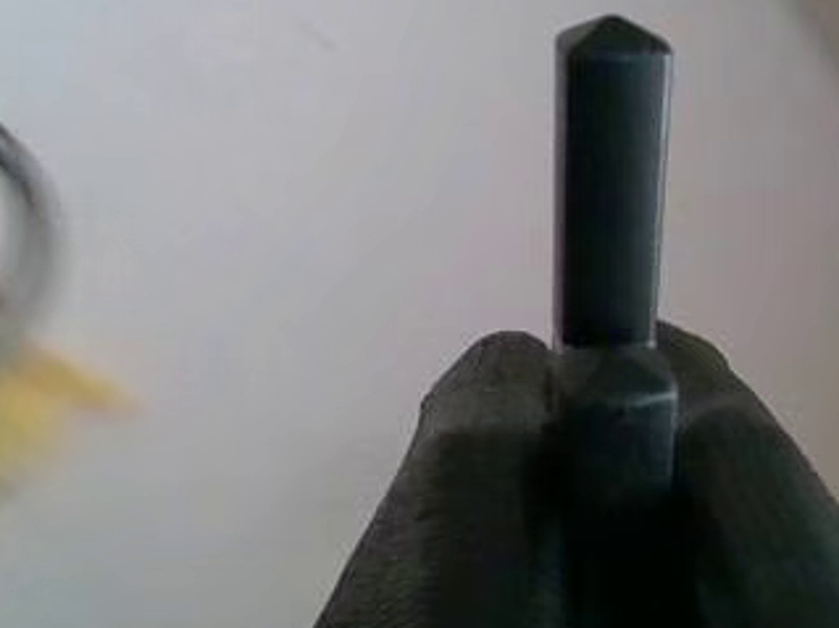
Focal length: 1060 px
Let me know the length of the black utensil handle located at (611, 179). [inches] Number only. 0.9
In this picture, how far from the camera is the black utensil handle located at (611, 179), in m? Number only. 0.076
